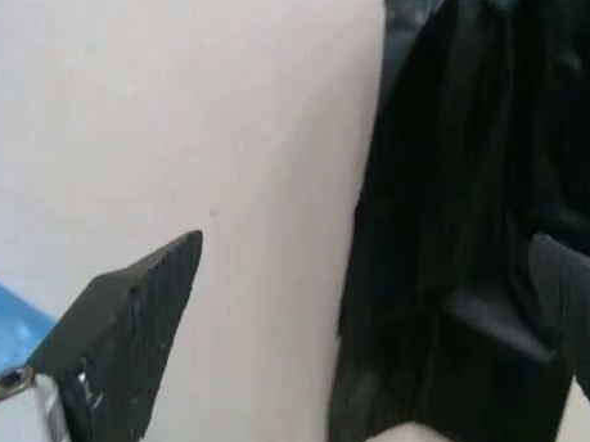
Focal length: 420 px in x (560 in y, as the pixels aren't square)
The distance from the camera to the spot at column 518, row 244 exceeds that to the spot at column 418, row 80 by six centimetres.
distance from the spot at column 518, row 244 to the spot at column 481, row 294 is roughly six centimetres
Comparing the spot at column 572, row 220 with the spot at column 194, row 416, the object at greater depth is the spot at column 194, row 416.
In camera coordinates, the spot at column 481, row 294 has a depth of forty-seven centimetres.
